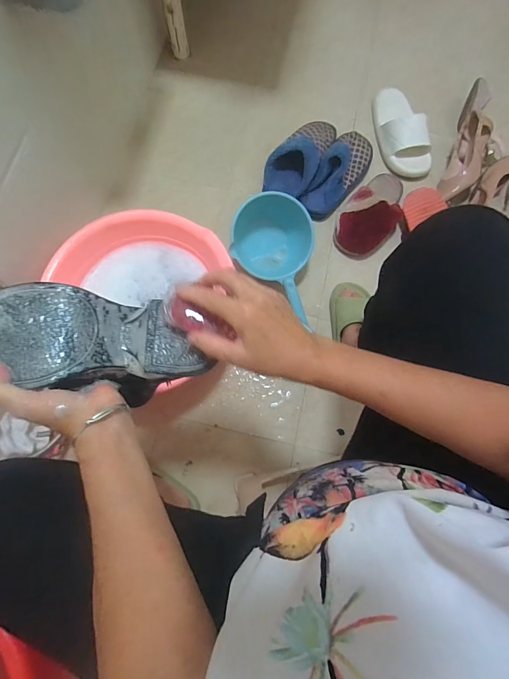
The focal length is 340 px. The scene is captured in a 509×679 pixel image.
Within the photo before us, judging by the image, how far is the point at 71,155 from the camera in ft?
2.339

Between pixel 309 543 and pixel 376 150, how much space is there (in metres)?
1.031

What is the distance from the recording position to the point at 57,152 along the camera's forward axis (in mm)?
682

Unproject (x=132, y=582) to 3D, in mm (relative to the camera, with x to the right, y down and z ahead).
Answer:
(-96, 192, 272)

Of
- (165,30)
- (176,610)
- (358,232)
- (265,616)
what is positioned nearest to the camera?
(265,616)

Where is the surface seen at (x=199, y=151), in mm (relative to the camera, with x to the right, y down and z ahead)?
(-152, -523, 958)

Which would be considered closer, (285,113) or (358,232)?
(358,232)

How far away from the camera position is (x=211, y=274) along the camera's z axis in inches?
13.74

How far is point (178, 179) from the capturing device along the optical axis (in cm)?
92.3

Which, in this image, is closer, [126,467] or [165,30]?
[126,467]

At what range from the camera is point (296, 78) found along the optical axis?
1.040 metres

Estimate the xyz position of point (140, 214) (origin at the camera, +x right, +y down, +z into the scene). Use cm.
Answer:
(-23.6, -25.9, 71.4)

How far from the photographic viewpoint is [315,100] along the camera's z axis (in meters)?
1.024

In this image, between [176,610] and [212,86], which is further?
[212,86]

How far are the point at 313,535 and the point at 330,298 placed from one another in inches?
25.85

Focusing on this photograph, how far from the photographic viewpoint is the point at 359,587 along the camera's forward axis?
0.626 ft

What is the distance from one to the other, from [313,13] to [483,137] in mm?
694

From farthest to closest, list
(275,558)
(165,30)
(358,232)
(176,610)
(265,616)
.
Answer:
1. (165,30)
2. (358,232)
3. (176,610)
4. (275,558)
5. (265,616)

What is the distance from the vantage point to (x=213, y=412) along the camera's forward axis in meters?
0.776

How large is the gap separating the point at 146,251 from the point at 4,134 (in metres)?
0.294

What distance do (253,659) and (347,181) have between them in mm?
957

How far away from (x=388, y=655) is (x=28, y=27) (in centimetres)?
89.1

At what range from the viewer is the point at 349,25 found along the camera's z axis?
42.90 inches
